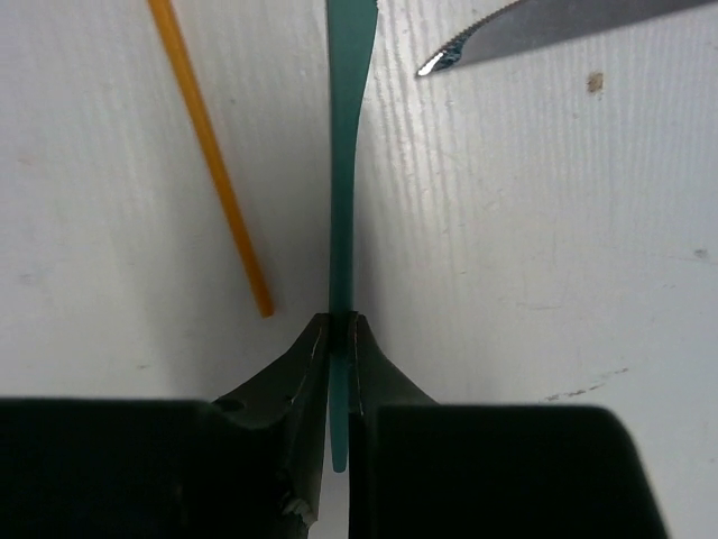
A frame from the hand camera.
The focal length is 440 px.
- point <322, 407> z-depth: 0.11 m.
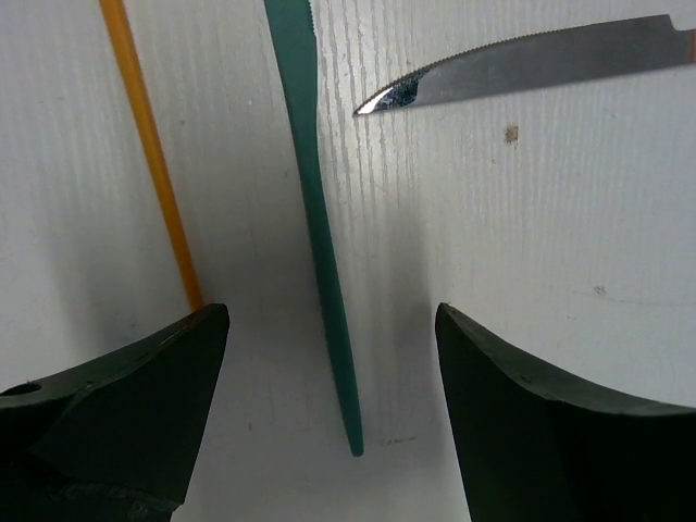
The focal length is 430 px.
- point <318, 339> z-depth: 0.16 m.
